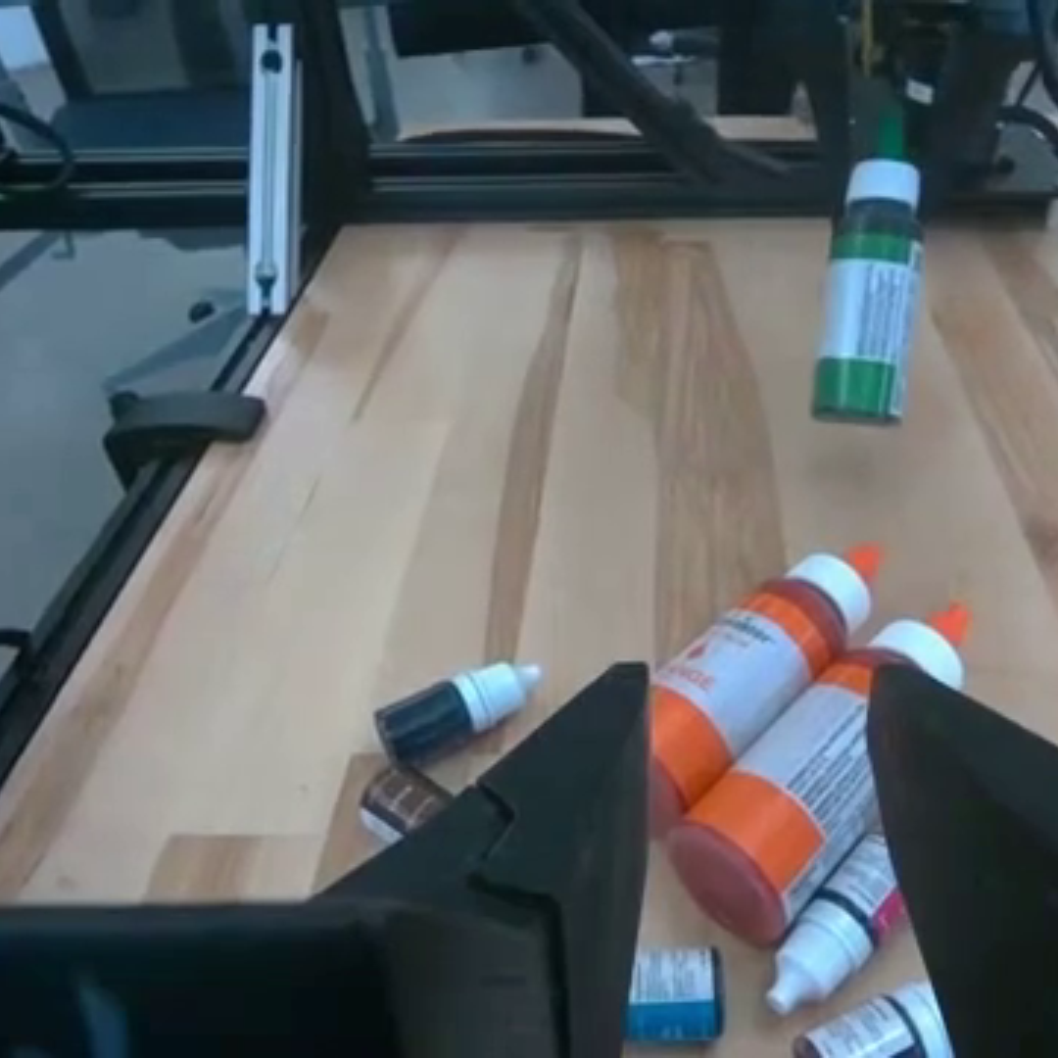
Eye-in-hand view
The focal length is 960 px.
Q1. Give your best guess for how wide the green bottle is. Use meters. Round it.
A1. 0.03 meters

Q2. I want to know how far the green bottle is from the camera. Use meters. Round it.
A2. 0.33 meters

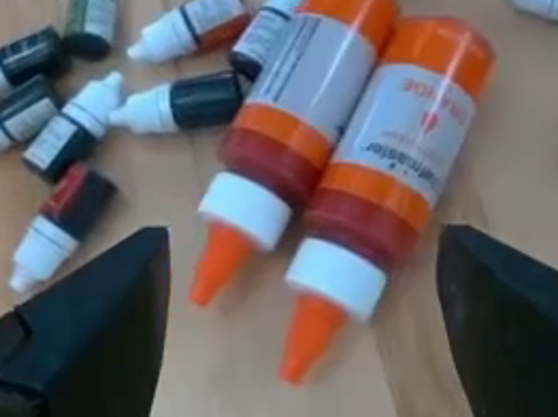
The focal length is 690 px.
Q3. Give your best guess for how wide the orange bottle at 390,169 is. Use meters. Round it.
A3. 0.03 meters

Q4. I want to know how far the orange bottle at 390,169 is from the camera. Use meters. Round it.
A4. 0.20 meters

